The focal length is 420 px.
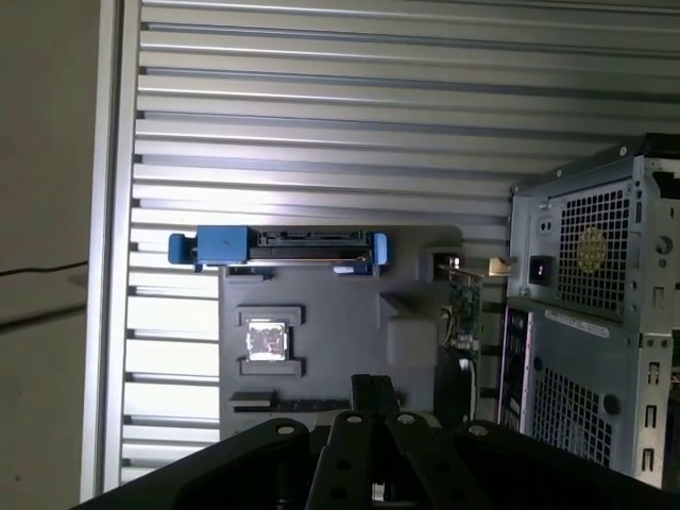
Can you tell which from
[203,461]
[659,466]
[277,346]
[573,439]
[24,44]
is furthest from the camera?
[24,44]

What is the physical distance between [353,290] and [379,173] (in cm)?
10.8

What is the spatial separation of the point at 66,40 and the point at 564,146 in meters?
1.366

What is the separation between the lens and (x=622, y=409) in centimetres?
22.0

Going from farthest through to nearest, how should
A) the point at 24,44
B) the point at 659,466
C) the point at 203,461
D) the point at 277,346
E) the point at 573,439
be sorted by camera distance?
the point at 24,44, the point at 277,346, the point at 573,439, the point at 659,466, the point at 203,461

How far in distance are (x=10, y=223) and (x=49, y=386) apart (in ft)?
1.580

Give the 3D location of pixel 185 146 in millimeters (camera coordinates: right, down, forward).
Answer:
(-140, -102, 377)

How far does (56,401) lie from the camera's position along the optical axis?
120.4cm

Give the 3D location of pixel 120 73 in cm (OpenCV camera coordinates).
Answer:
(-20.0, -16.8, 37.7)

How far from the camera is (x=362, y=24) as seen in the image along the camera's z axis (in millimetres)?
374

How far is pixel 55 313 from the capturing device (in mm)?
620

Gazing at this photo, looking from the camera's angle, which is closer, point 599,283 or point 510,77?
point 599,283

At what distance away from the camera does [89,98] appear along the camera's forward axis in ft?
3.879

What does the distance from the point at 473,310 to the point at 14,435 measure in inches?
57.70

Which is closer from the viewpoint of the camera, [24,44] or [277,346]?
[277,346]

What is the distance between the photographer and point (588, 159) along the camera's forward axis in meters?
0.259

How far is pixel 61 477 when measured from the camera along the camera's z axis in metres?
1.220

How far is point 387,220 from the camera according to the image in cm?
37.9

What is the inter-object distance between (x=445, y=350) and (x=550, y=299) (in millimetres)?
91

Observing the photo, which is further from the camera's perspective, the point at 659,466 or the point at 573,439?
the point at 573,439

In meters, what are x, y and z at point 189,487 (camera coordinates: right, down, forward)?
(-0.030, 0.045, 0.082)

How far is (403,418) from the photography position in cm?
11.7

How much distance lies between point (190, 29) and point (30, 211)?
1115 mm
